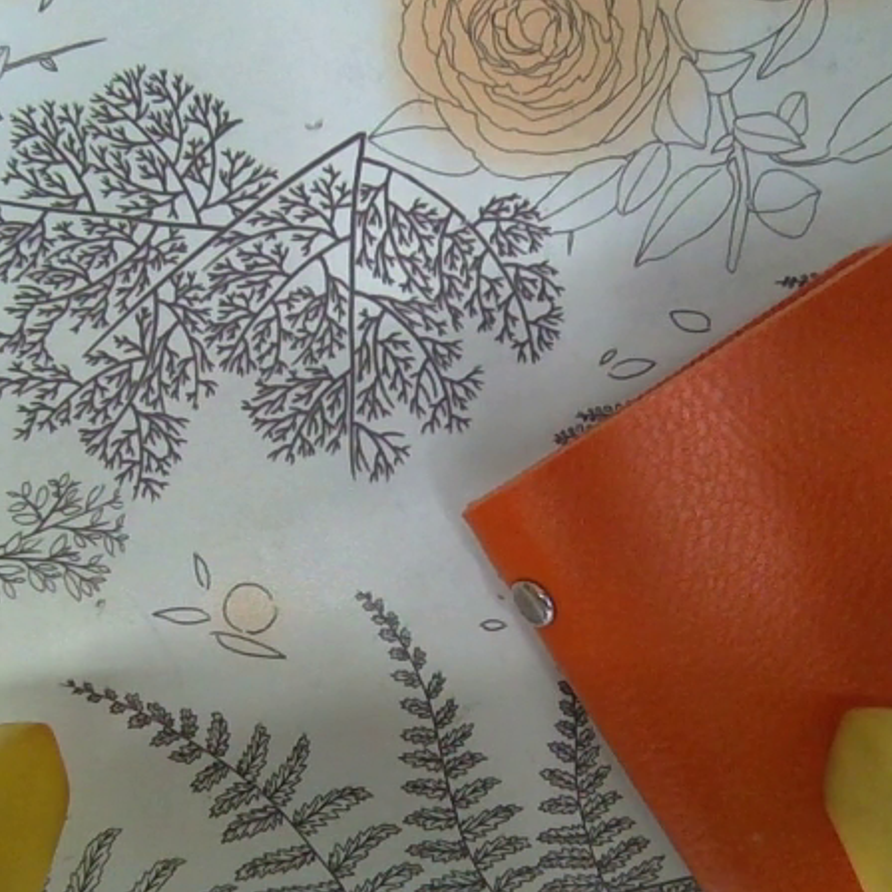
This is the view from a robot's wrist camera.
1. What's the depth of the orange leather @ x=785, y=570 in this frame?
Around 9.1 cm
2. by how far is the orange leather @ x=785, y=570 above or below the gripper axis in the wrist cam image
2.1 cm up
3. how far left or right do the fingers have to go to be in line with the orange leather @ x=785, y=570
4.0 cm right
